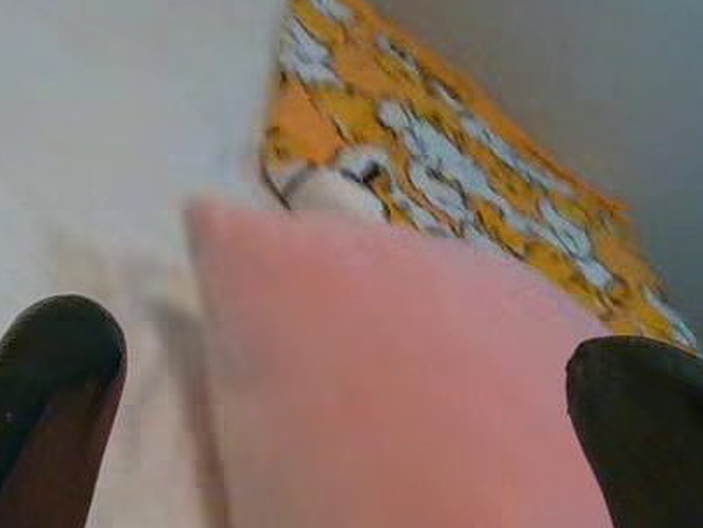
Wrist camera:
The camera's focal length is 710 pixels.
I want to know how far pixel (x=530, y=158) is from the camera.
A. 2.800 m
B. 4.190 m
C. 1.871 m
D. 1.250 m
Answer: D.
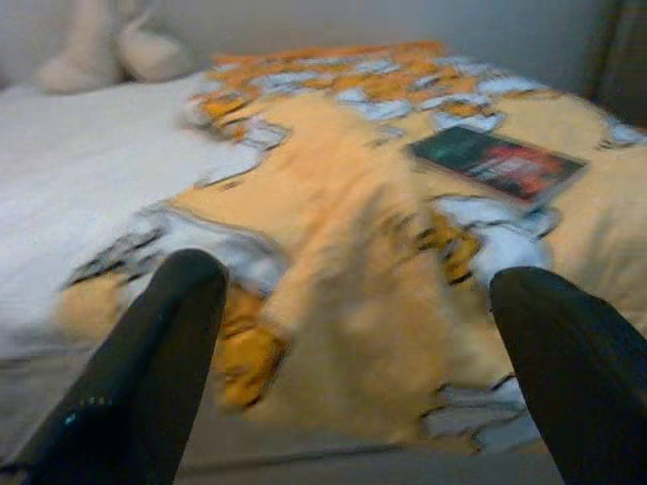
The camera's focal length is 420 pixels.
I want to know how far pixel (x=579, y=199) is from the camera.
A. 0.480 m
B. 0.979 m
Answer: A.
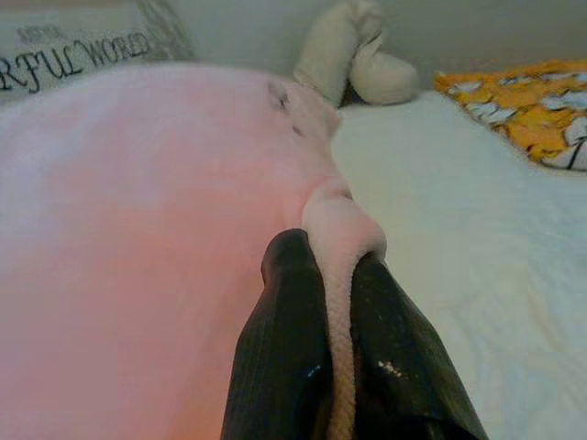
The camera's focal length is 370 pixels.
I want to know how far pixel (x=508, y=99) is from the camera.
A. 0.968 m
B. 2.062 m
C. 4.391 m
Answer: A.
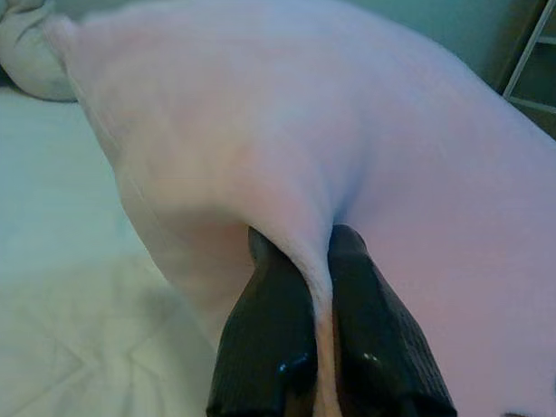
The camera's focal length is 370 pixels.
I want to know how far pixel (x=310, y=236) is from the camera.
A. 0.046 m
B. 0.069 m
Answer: B.
